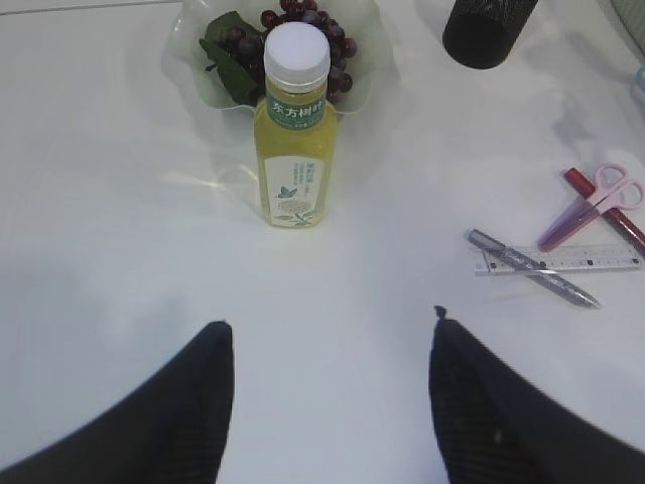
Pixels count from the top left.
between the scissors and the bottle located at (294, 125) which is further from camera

the scissors

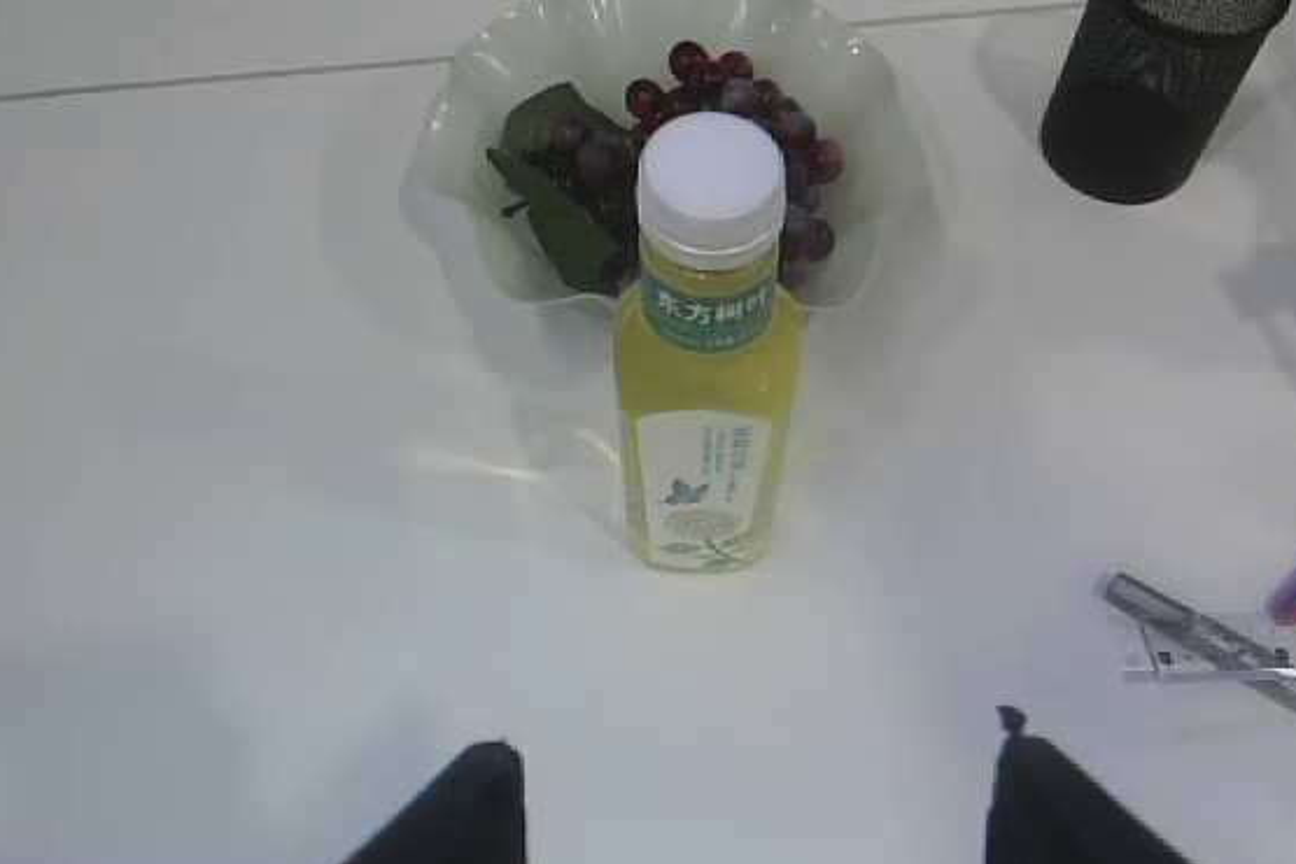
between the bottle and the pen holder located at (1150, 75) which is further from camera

the pen holder

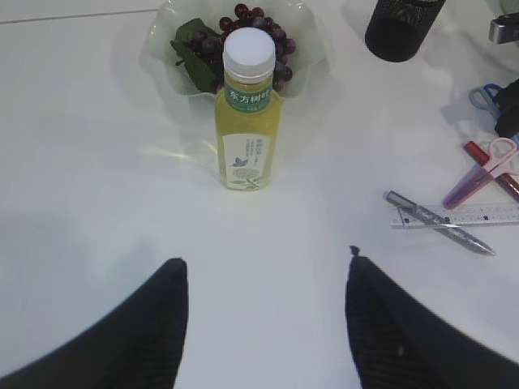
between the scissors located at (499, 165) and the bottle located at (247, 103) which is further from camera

the scissors

